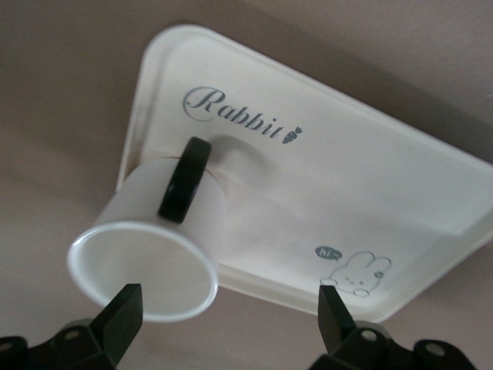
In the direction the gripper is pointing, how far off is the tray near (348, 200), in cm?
Estimated 9.3 cm.
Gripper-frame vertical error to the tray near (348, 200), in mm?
The gripper's vertical error to the tray near (348, 200), expressed in its own frame, is 44 mm up.
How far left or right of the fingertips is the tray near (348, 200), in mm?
95 mm to the right to line up with the tray near (348, 200).
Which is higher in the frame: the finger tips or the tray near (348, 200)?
The tray near (348, 200) is higher in the frame.
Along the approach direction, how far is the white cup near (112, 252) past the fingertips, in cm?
Estimated 5.0 cm.
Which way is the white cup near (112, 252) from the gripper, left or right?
I'd say left.
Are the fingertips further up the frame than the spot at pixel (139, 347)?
Yes.
